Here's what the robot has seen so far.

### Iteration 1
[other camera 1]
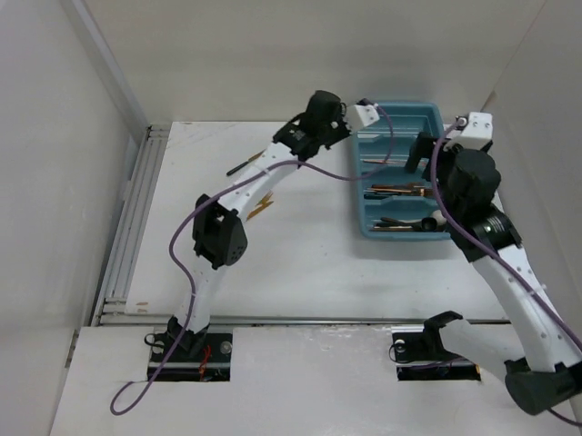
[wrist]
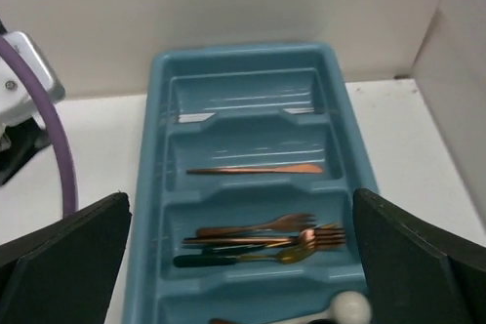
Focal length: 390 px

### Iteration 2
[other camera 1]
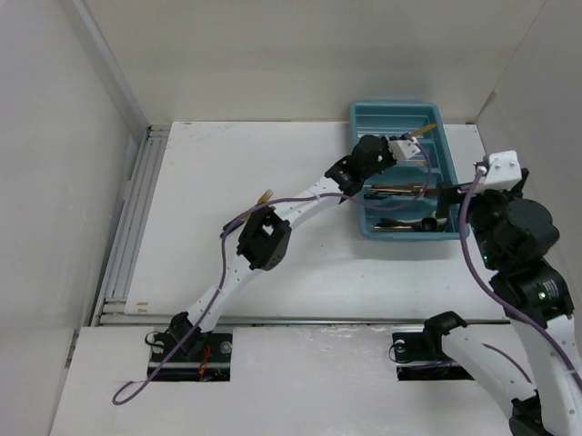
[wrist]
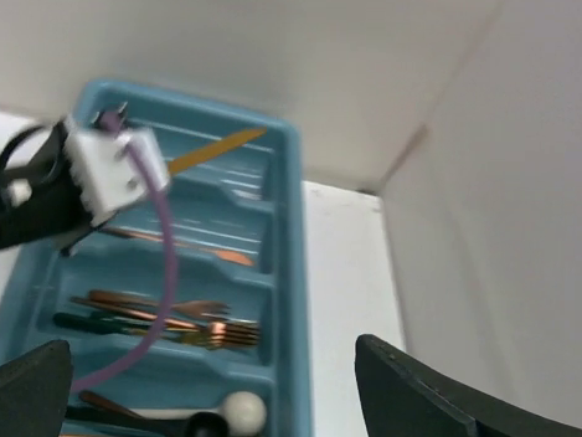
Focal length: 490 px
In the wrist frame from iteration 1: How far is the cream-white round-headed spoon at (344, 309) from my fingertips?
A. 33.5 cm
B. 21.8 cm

A.

